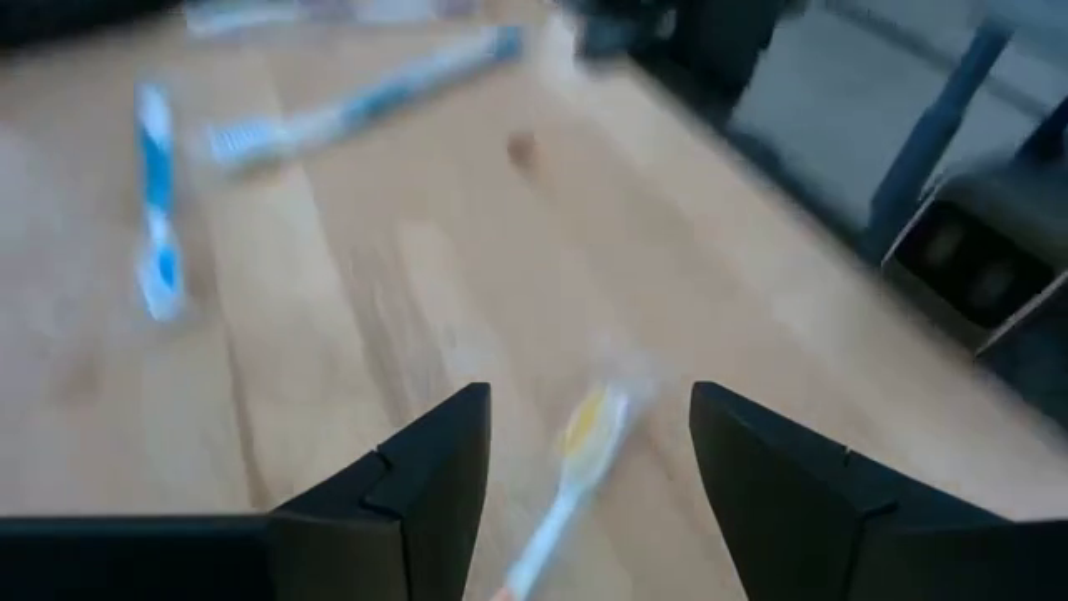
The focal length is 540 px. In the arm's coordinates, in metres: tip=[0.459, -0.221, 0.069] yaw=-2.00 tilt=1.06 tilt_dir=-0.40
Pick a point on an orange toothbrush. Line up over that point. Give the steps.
Orange toothbrush: at (564, 476)
Where the gripper would land: (585, 519)
Offset right in the image ≈ -0.005 m
Offset up in the image ≈ 0.013 m
Image right, in the arm's axes = (cos(yaw), sin(yaw)) = (cos(-2.00), sin(-2.00)) = (-0.416, -0.909)
Image up, in the arm's axes = (-sin(yaw), cos(yaw)) = (0.909, -0.416)
Move = offset right × image right + offset up × image up = -0.005 × (-0.416, -0.909) + 0.013 × (0.909, -0.416) = (0.014, -0.001) m
New position = tip + move = (0.459, -0.221) + (0.014, -0.001) = (0.473, -0.222) m
Length of the move = √(0.014² + (-0.001)²) = 0.014 m
Already lined up (within 0.02 m)? 0.014 < 0.02, so yes
